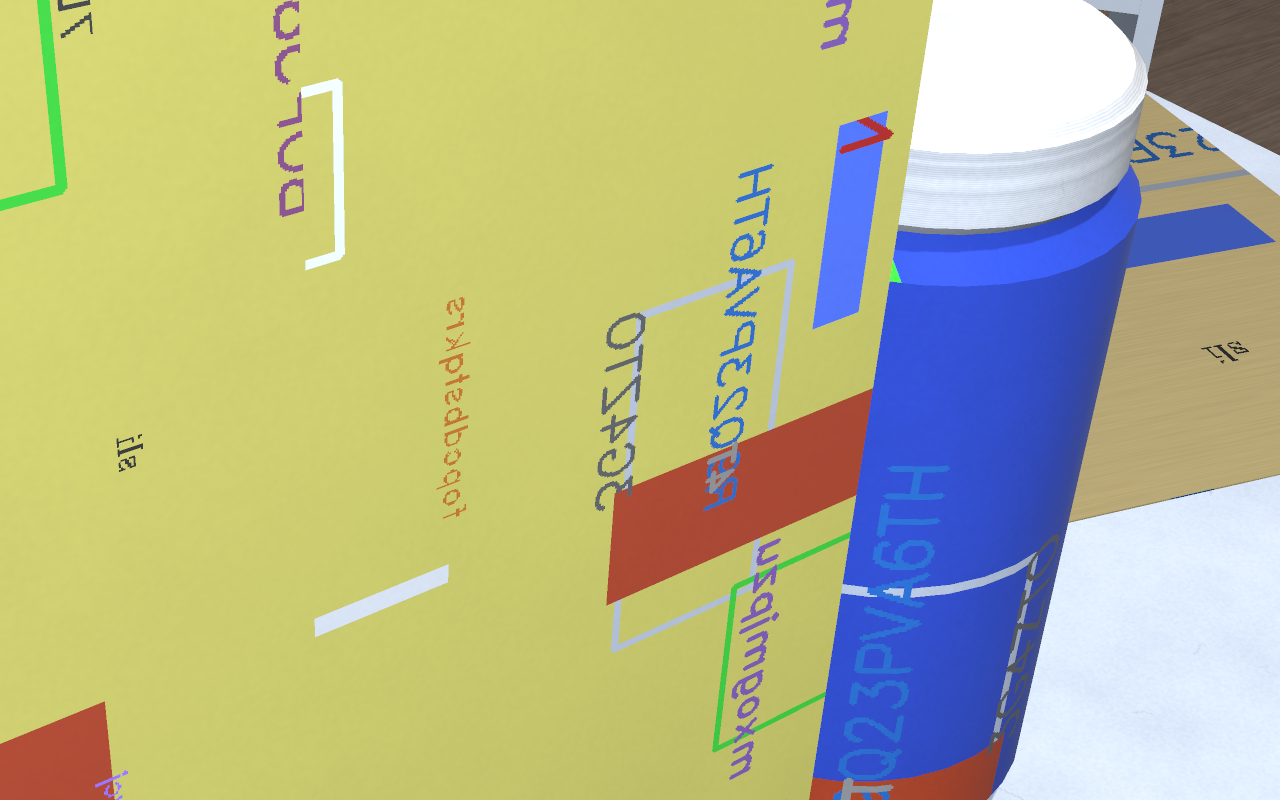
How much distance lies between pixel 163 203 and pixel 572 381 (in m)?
0.051

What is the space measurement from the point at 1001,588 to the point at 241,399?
0.535 feet

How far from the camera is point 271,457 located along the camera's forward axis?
0.183 m

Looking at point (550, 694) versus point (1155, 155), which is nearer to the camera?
point (550, 694)

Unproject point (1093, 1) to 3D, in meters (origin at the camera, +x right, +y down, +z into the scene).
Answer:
(0.346, -0.304, 1.627)

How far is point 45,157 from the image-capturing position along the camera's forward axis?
15.5cm

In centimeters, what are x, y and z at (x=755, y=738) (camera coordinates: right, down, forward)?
(1.4, 4.0, 25.4)

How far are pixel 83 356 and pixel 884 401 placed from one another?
0.144 m

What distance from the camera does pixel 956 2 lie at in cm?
30.3

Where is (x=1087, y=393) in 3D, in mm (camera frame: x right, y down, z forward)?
(64, -1, 305)

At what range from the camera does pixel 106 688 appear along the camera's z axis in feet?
0.605

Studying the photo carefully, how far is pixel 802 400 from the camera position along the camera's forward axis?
0.227m

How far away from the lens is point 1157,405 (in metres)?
0.455

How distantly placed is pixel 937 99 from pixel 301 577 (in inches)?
4.81

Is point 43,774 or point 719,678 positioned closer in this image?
point 43,774

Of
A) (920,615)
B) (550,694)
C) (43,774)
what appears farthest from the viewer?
(920,615)

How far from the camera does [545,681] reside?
22.3 centimetres

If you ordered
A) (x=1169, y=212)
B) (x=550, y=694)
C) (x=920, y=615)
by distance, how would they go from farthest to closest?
(x=1169, y=212)
(x=920, y=615)
(x=550, y=694)

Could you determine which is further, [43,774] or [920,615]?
[920,615]

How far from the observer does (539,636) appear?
21.8cm

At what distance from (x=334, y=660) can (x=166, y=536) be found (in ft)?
0.088

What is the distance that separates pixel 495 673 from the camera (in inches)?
8.54

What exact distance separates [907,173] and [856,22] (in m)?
0.070
